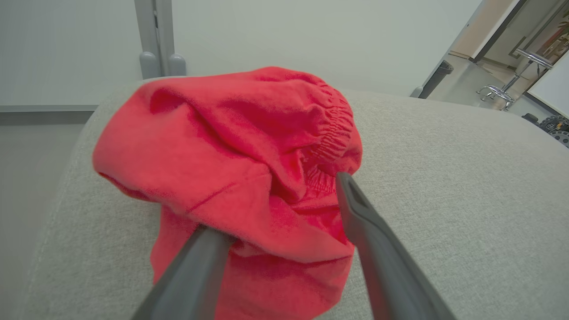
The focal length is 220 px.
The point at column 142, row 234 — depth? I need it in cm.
15.7 centimetres
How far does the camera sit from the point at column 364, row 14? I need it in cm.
64.7 centimetres
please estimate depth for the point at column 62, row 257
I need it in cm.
14.5 centimetres
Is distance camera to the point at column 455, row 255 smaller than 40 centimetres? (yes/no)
yes
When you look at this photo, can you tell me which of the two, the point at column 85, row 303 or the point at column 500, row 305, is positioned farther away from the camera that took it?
the point at column 500, row 305
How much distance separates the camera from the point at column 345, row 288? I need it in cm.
15.6 centimetres
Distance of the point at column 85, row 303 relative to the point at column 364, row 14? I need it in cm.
82.7 centimetres
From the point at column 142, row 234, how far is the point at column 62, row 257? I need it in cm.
5.5 centimetres
